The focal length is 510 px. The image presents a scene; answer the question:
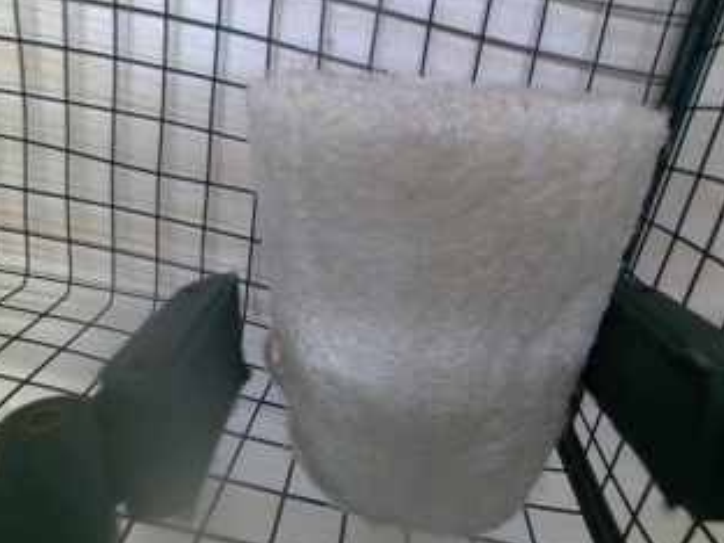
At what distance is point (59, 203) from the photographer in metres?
0.14

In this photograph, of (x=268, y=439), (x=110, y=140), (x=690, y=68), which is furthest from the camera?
(x=268, y=439)

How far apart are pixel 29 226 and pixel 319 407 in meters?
0.12

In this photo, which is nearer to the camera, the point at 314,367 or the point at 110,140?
the point at 314,367

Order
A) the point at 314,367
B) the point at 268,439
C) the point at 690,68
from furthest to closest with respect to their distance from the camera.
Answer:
the point at 268,439 → the point at 690,68 → the point at 314,367

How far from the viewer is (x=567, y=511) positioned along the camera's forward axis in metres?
0.16

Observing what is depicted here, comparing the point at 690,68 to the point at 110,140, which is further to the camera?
the point at 110,140

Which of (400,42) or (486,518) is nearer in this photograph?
(486,518)

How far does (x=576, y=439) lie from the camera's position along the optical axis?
0.14 meters

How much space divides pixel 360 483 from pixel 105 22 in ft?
0.41

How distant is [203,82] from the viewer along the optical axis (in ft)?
0.42

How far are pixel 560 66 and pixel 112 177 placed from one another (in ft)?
0.39

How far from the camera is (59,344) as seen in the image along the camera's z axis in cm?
16.0

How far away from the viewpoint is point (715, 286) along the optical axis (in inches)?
5.16

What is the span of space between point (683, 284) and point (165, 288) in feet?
0.47

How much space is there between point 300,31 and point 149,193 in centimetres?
6.0

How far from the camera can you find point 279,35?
12.3 cm

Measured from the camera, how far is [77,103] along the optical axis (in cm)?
13.4

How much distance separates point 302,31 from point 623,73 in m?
0.08

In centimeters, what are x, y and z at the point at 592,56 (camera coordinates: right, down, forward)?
(5.3, -4.9, 11.5)

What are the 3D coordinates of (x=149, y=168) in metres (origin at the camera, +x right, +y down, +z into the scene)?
(-0.058, -0.028, 0.138)

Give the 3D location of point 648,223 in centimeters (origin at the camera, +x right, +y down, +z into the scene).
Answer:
(7.2, -1.2, 12.6)

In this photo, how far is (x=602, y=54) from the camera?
11.5 cm
